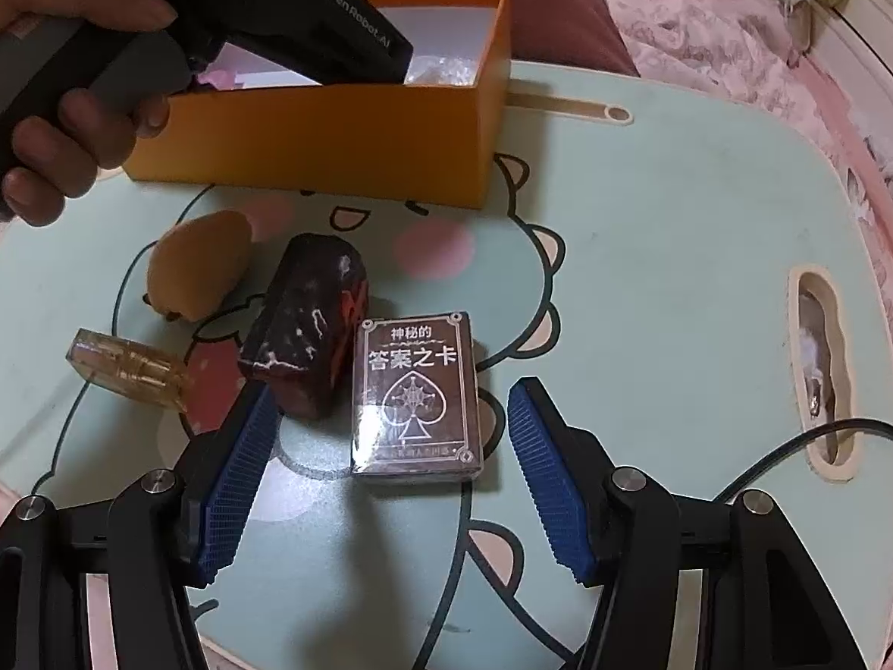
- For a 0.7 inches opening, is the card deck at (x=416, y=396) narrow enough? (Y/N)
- N
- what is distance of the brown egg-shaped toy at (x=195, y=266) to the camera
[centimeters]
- Around 18.1 centimeters.
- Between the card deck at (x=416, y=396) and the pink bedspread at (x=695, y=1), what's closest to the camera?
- It looks like the card deck is nearer.
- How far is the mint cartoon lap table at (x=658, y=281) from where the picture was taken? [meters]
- Roughly 0.173 meters from the viewpoint.
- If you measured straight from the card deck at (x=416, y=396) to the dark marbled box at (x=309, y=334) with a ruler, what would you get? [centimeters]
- Looks like 3.8 centimeters.
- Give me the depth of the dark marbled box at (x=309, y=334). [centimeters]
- Its depth is about 14.2 centimeters.
